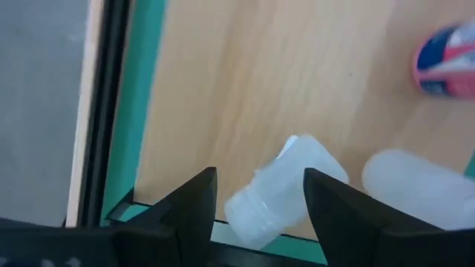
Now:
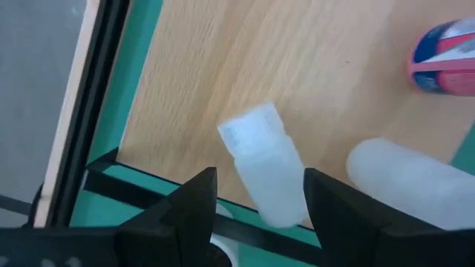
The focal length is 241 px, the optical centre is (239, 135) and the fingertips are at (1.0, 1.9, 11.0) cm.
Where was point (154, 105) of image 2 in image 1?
[164, 142]
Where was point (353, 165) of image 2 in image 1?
[369, 179]
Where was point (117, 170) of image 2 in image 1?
[135, 212]
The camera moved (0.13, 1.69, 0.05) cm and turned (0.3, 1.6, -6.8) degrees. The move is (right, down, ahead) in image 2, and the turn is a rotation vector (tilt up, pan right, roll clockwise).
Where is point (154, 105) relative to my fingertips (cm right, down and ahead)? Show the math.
In image 1: (164, 142)
Lens distortion: small
Corrected for the turn = (164, 142) rotated by (-0.3, -1.6, 6.8) degrees = (156, 134)
Disparity in y = 134 - 105 = 29 px
Pixels from centre = 134 - 135 = -1 px
Depth = (focal length * move down - pixels from centre * move ahead) / disparity = (241 * 1.69 - (-1) * 0.05) / 29 = (407.29 - (-0.05)) / 29 = 407.34 / 29 = 14.0 cm
Right of the camera = (x - centre x) * depth / focal length = (154 - 239) * 14.0 / 241 = -4.9 cm
Down from the camera = (y - centre y) * depth / focal length = (105 - 135) * 14.0 / 241 = -1.7 cm
From the fingertips = (right, down, depth) - fingertips = (-4.9, -1.7, 14.0) - (1.0, 1.9, 11.0) = (-5.9, -3.6, 3.0) cm
Between the fingers? no
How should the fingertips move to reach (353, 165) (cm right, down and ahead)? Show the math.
In image 1: (369, 179)
Lens distortion: small
Corrected for the turn = (369, 179) rotated by (-0.3, -1.6, 6.8) degrees = (355, 194)
Disparity in y = 194 - 165 = 29 px
Pixels from centre = 194 - 135 = 59 px
Depth = (focal length * move down - pixels from centre * move ahead) / disparity = (241 * 1.69 - 59 * 0.05) / 29 = (407.29 - 2.95) / 29 = 404.34 / 29 = 13.9 cm
Right of the camera = (x - centre x) * depth / focal length = (353 - 239) * 13.9 / 241 = 6.6 cm
Down from the camera = (y - centre y) * depth / focal length = (165 - 135) * 13.9 / 241 = 1.7 cm
From the fingertips = (right, down, depth) - fingertips = (6.6, 1.7, 13.9) - (1.0, 1.9, 11.0) = (5.6, -0.2, 2.9) cm
Between the fingers? no
